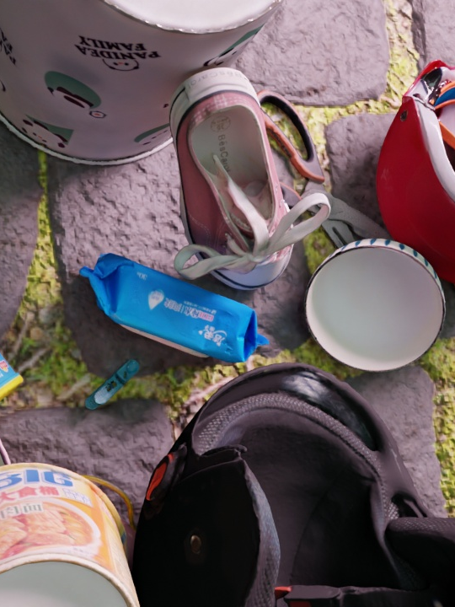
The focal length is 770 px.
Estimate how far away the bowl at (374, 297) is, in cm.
68.2
